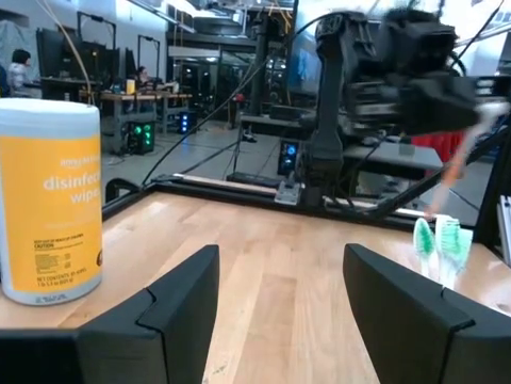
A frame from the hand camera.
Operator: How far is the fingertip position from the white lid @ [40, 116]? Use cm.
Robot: Around 30.6 centimetres, I'd say.
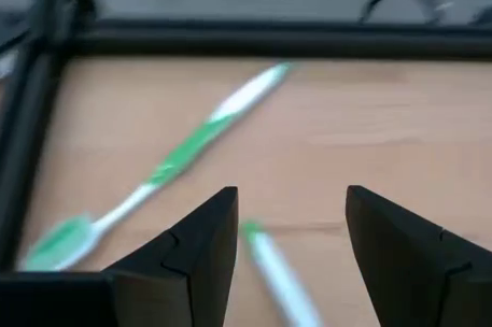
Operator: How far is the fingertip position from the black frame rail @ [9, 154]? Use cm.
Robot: Around 15.9 centimetres, I'd say.
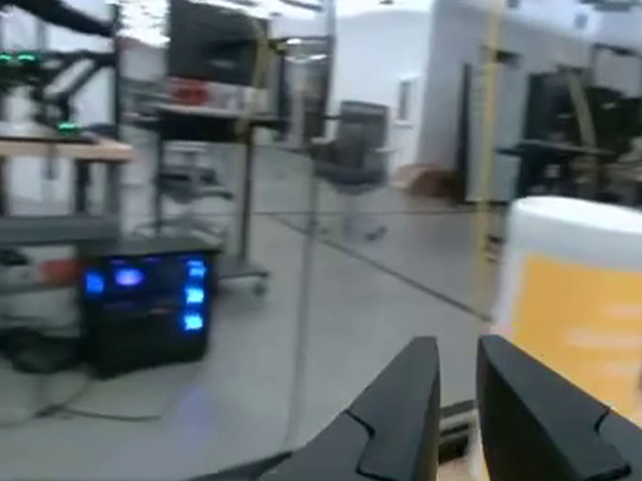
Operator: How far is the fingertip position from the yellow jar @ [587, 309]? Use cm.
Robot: Around 28.4 centimetres, I'd say.
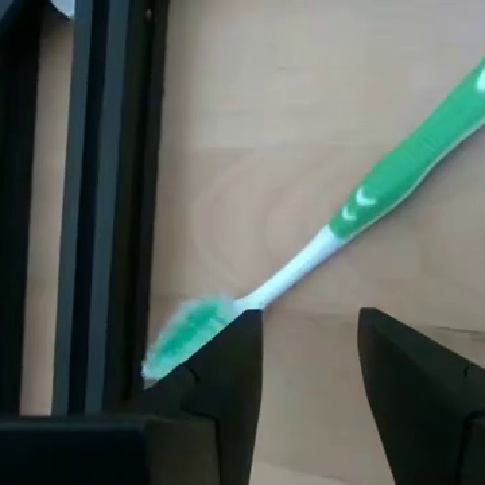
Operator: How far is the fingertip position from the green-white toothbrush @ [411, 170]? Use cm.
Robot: Around 4.9 centimetres, I'd say.
